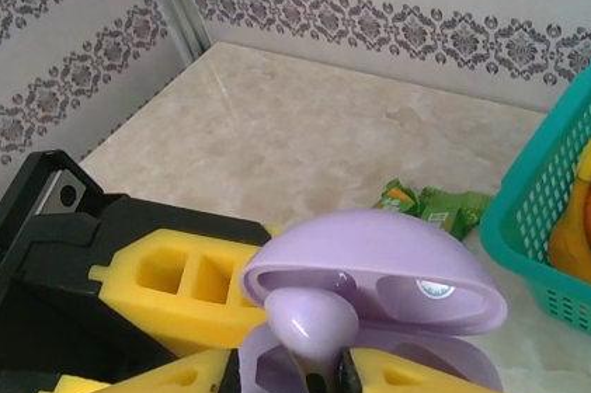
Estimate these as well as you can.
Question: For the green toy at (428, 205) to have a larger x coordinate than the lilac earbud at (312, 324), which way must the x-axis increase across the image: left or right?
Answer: Right.

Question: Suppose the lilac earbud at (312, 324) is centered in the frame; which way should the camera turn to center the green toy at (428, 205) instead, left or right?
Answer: Right.

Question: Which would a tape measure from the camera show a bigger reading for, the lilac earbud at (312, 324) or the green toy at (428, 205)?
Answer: The green toy.

